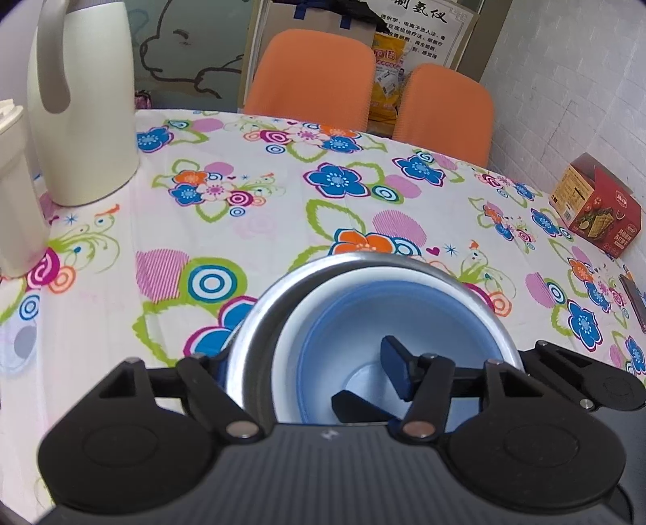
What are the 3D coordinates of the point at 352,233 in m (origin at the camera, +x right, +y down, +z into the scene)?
(0.019, -0.035, 0.304)

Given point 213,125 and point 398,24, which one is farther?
point 398,24

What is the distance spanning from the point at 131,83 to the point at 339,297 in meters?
0.322

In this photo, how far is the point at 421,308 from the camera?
0.488 ft

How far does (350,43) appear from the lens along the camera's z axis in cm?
72.0

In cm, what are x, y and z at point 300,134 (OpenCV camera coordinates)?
(-5.2, -21.1, 44.1)

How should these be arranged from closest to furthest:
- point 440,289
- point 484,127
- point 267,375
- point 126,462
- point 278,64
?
point 126,462 < point 267,375 < point 440,289 < point 278,64 < point 484,127

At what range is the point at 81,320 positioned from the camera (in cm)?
16.5

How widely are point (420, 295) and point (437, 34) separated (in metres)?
1.452

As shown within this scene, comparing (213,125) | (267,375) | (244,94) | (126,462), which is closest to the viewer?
(126,462)

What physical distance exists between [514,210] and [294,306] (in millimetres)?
501

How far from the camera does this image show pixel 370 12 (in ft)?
2.724

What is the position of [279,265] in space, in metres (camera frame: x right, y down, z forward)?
(-0.046, -0.002, 0.253)

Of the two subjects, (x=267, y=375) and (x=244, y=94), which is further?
(x=244, y=94)

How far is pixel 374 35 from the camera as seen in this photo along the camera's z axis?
98.1 cm

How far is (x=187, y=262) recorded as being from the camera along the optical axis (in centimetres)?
22.9

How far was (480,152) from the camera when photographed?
93.2cm

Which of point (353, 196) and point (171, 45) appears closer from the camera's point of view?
point (353, 196)

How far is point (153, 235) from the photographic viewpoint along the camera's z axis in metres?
0.238

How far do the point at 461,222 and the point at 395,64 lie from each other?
1074 mm

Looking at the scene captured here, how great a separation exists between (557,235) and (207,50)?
5.019ft

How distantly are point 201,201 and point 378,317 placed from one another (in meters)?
0.229

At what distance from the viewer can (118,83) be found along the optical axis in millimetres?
196
